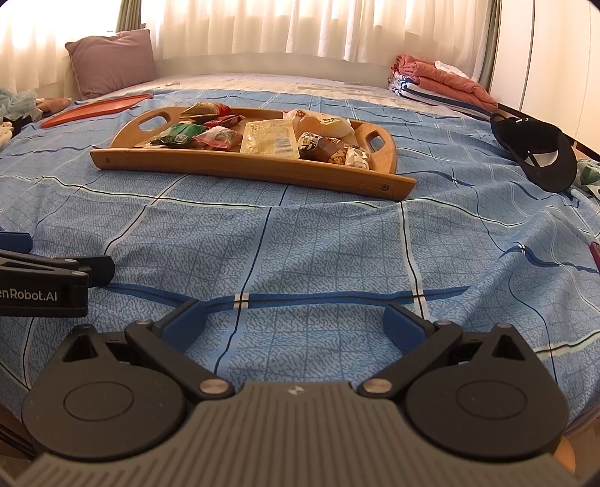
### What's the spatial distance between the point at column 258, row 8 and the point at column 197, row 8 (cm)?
40.7 centimetres.

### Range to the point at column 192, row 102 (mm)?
613 millimetres.

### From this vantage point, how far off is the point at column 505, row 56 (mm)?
973 millimetres.

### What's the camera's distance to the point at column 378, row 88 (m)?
1.426 metres.

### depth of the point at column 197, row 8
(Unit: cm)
123.4 centimetres.

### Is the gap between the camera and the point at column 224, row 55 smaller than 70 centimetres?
No.

